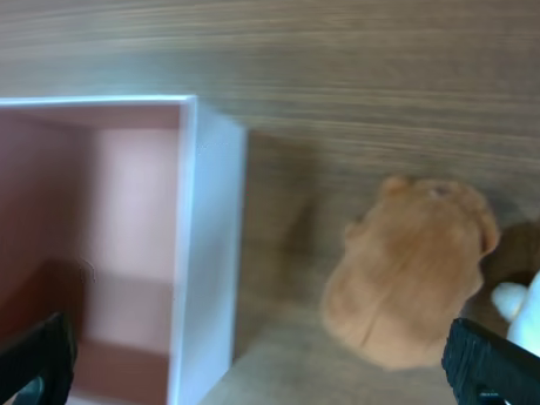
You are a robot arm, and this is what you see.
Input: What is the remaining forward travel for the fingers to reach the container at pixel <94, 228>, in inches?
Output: 8.3 inches.
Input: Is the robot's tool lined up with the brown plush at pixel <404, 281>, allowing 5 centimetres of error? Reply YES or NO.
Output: NO.
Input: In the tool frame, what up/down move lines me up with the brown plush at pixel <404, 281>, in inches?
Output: 1.6 inches down.
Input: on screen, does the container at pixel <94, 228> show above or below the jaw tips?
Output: Above.
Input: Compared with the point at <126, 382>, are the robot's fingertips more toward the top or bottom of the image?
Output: Top.
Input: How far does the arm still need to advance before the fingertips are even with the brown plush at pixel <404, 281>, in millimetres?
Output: 74 millimetres.
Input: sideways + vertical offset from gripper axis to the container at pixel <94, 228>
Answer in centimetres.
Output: 15.0 centimetres left, then 9.3 centimetres down.
